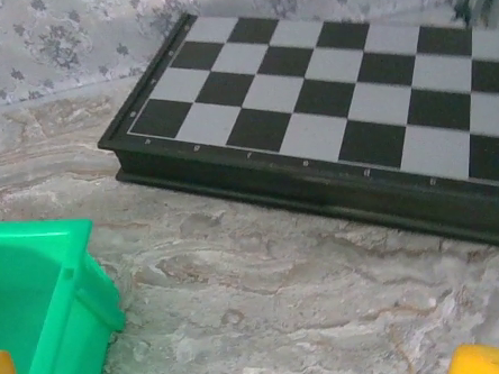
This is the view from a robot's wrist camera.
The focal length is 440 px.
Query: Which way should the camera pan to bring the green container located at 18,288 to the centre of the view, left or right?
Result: Left
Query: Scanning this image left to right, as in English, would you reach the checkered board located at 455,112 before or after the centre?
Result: After
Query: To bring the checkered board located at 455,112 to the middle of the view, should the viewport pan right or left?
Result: Right
